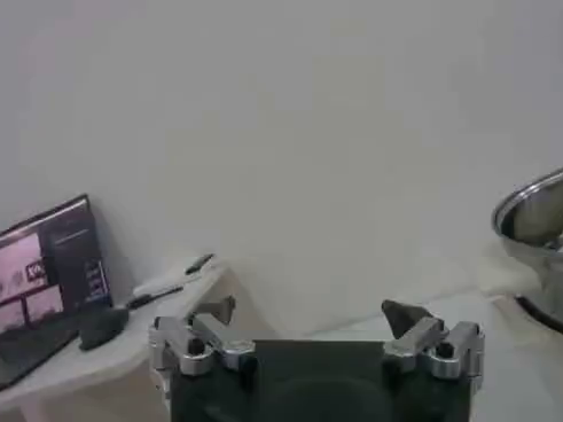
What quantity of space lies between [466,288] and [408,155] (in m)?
0.28

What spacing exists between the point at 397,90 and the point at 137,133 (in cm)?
51.2

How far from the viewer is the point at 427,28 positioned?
610mm

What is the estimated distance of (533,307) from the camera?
1.026 feet

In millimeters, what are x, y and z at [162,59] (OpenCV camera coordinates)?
(-227, -291, 726)

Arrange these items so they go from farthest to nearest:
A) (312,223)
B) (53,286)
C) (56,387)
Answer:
1. (53,286)
2. (312,223)
3. (56,387)

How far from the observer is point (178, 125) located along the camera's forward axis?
75.2cm

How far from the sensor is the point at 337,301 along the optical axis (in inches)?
30.29

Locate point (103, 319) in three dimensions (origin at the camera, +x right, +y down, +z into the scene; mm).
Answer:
(-277, 169, 595)

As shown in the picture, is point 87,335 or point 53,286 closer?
point 87,335

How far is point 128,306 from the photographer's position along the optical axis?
705 mm

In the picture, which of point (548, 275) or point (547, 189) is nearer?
point (548, 275)

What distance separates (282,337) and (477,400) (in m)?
0.44

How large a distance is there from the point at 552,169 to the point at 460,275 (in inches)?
9.44

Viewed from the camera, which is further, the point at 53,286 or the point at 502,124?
the point at 53,286

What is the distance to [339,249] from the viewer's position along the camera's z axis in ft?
2.43

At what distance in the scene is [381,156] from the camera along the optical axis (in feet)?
2.23

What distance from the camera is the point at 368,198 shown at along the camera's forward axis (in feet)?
2.31

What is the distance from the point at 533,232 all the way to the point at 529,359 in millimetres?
189

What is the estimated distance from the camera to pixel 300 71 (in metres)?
0.68

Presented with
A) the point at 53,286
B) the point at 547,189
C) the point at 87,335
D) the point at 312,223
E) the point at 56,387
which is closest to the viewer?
the point at 547,189

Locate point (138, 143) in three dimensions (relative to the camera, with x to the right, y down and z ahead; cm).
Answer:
(-29.2, -13.7, 77.9)

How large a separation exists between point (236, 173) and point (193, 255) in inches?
8.11
